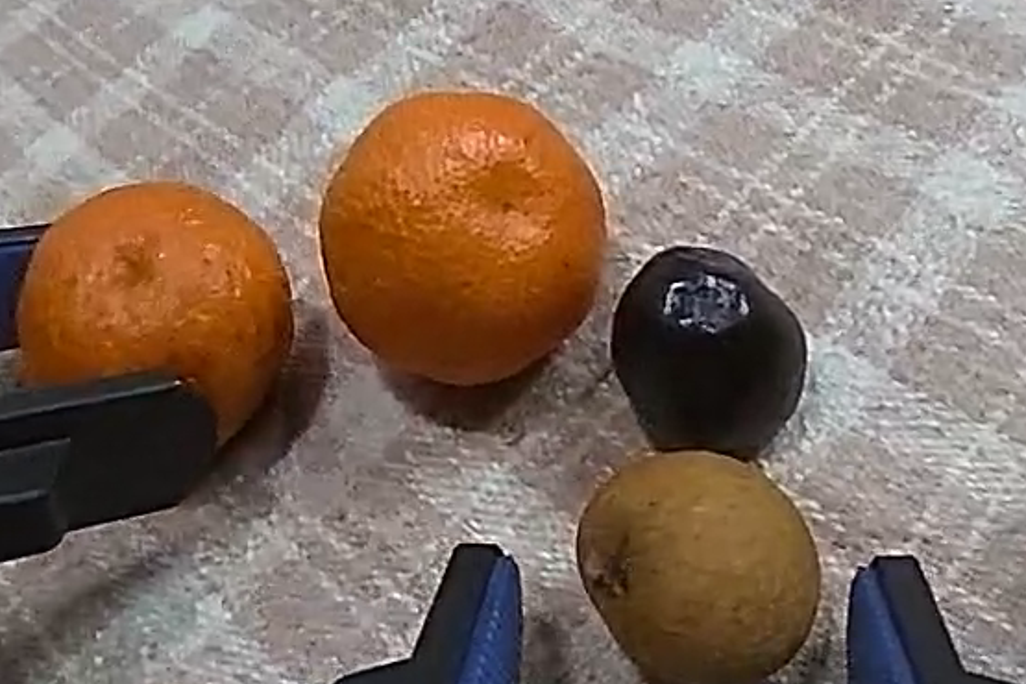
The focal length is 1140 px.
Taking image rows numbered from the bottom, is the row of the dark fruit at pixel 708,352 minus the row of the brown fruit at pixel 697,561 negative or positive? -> positive
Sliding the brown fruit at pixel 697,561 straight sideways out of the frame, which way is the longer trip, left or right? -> left
